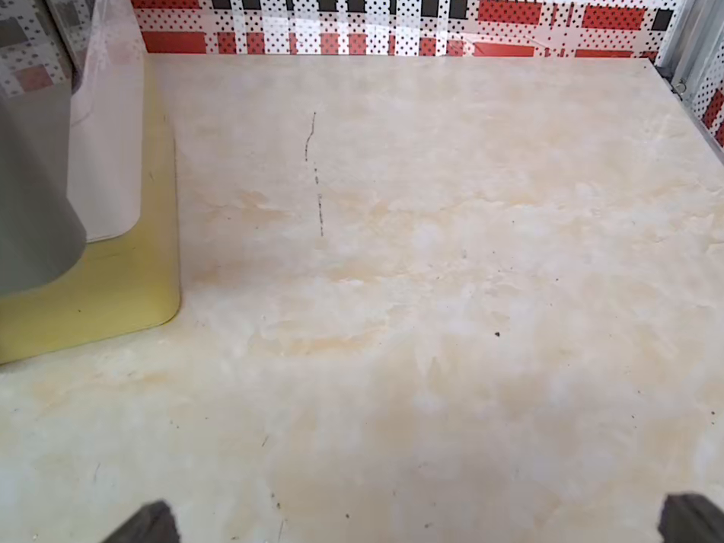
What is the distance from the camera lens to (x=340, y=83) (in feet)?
1.640

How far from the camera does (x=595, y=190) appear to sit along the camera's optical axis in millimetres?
397

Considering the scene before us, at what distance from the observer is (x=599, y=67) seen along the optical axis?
1.693 feet

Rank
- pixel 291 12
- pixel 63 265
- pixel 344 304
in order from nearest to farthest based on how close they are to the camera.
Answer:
pixel 63 265, pixel 344 304, pixel 291 12

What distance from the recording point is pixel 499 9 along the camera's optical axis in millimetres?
527

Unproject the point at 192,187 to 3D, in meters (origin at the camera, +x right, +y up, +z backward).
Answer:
(-0.127, 0.061, -0.408)

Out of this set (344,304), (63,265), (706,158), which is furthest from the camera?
(706,158)

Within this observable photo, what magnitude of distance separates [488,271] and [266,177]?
189 mm

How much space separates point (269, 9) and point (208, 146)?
19.3 centimetres

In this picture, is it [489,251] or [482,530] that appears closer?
[482,530]

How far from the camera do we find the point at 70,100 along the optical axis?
0.216 metres

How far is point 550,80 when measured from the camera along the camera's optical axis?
500mm

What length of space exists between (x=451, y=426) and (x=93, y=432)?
0.191 metres

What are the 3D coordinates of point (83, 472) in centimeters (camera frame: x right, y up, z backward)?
(-13.7, -9.3, -27.8)

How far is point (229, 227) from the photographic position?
381mm

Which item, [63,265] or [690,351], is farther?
[690,351]

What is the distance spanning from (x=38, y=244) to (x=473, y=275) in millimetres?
257

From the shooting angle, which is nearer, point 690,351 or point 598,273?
point 690,351

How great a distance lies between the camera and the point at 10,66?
0.502 feet

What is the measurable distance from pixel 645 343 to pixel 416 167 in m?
0.213

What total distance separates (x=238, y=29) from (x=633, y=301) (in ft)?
1.530

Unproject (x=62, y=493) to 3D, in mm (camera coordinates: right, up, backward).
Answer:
(-144, -100, -272)

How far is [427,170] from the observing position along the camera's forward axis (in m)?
0.418
